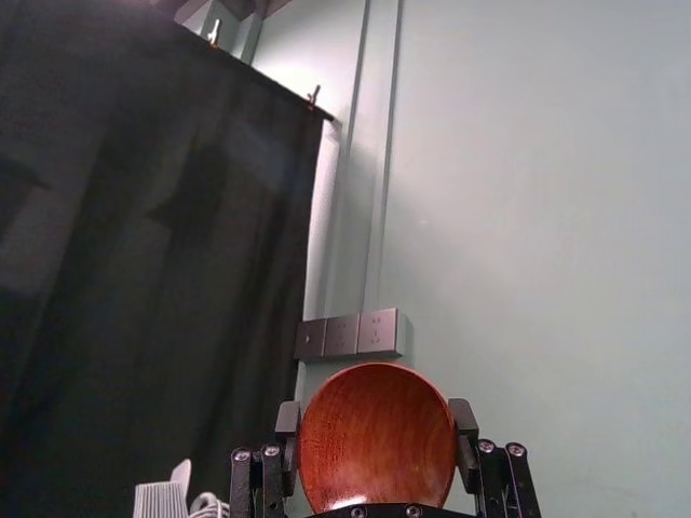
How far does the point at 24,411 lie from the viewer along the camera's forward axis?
65.5 cm

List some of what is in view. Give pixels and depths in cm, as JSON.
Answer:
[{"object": "black curtain", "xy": [163, 271], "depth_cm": 83.6}]

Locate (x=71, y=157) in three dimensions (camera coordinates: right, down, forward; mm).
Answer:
(-501, -190, 774)

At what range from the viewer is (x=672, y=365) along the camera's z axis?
56.9cm

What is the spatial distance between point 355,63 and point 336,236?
61.4cm

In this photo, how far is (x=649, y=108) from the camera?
2.341ft

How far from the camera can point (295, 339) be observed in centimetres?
94.4

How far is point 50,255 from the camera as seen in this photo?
0.721 m

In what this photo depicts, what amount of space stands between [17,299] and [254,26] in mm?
1711

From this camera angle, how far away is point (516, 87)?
35.12 inches

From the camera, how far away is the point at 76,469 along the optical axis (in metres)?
0.679

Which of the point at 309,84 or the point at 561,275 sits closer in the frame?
the point at 561,275

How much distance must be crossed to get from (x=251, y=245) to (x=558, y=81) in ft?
2.387

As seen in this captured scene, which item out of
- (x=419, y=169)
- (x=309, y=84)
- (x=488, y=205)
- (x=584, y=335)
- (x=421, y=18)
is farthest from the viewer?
(x=309, y=84)

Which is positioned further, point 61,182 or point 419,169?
point 419,169

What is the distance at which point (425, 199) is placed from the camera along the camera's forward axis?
36.62 inches

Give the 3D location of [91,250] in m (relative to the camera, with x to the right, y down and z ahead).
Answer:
(-0.459, -0.017, 0.764)

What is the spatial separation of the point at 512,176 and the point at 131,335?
77.8 cm
